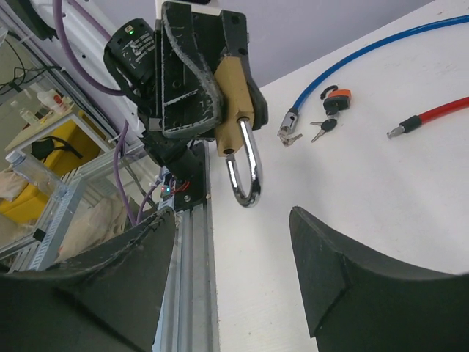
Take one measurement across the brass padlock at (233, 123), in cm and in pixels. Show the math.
Real size ≈ 8.5 cm
Opposite edges: (225, 57), (245, 207)
Size in pixels = √((245 − 225)² + (207 − 57)²) = 151 px
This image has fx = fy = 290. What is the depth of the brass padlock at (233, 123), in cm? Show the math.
Distance from the camera = focal length × real size / size in pixels = 290 × 8.5 / 151 = 16.3 cm
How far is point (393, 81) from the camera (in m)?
0.533
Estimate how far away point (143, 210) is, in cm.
63.8
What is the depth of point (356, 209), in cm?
38.5
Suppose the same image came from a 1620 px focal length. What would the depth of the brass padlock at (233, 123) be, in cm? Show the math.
Distance from the camera = focal length × real size / size in pixels = 1620 × 8.5 / 151 = 91.2 cm
